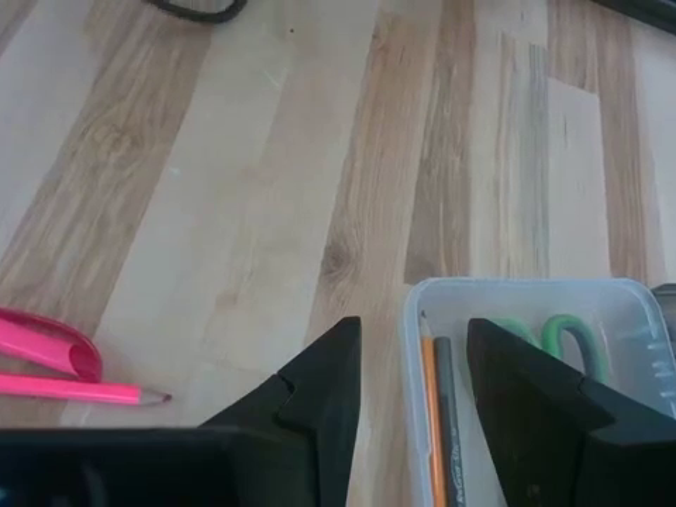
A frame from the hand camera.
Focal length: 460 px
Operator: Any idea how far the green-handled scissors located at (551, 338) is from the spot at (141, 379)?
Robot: approx. 19.4 cm
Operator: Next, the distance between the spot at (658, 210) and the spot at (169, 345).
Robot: approx. 31.6 cm
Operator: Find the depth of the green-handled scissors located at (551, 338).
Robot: approx. 22.7 cm
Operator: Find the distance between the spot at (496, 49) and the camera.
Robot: approx. 32.1 cm
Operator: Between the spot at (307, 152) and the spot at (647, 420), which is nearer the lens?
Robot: the spot at (647, 420)
